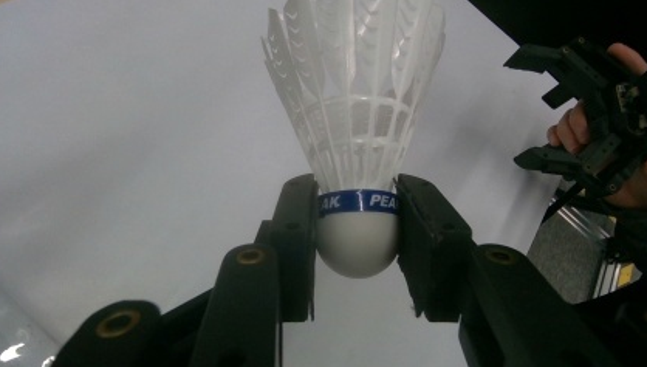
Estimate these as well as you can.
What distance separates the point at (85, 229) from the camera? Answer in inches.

The depth is 9.4in.

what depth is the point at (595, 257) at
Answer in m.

About 1.335m.

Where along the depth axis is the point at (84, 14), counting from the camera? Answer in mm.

Approximately 291mm.

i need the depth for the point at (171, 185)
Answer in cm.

Roughly 26.8cm from the viewpoint.

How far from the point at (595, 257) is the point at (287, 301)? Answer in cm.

approx 169.2cm

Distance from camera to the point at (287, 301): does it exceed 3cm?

Yes.

